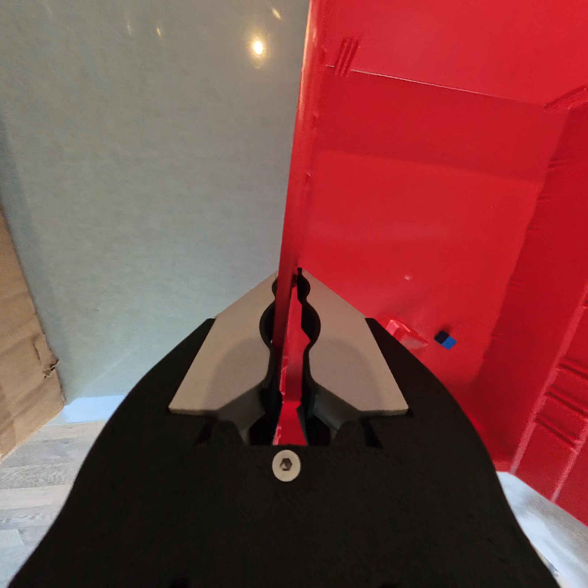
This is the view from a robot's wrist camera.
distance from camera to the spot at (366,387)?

Somewhere near 2.7 in.

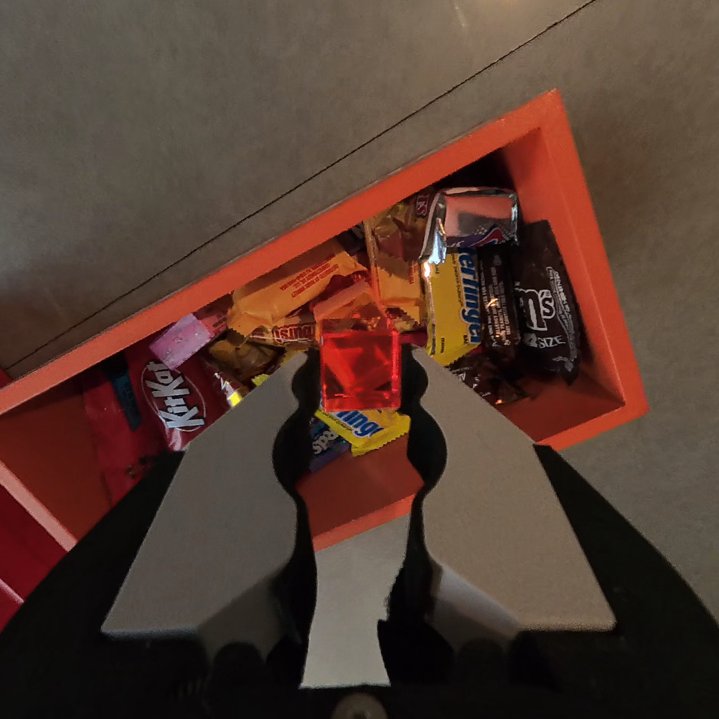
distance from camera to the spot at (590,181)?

Somewhere near 10.1 in.

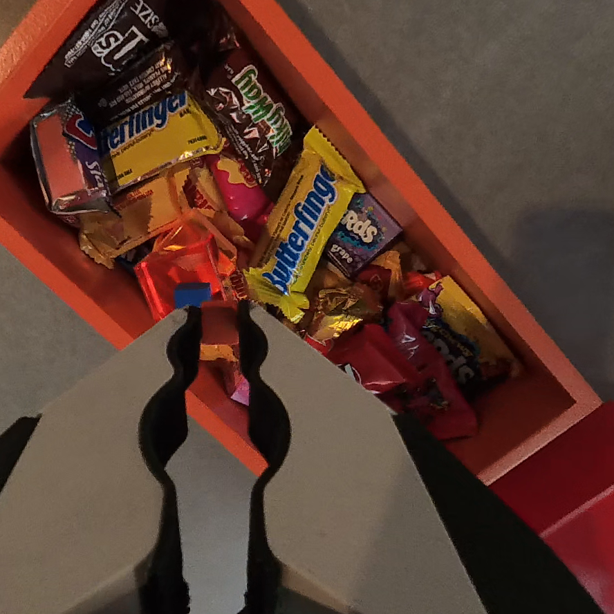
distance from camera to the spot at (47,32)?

Somewhere near 7.1 in.

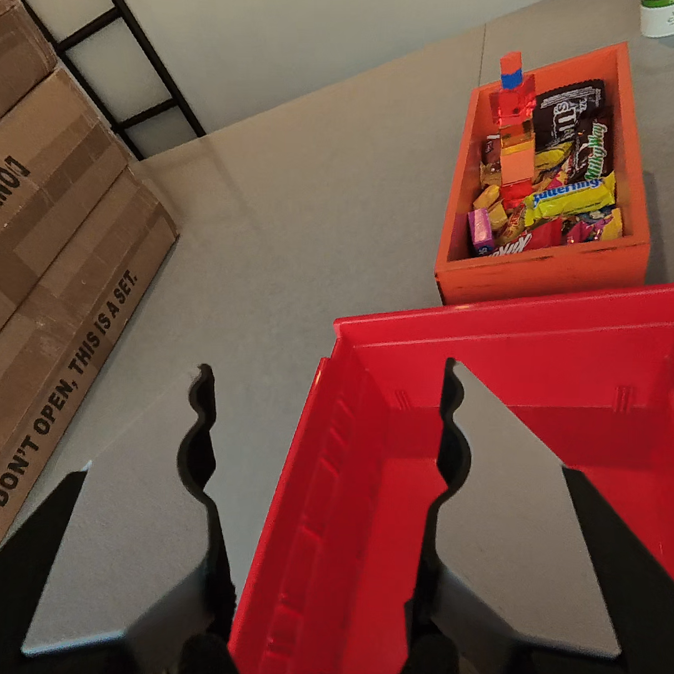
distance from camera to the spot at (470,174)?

Somewhere near 16.5 in.

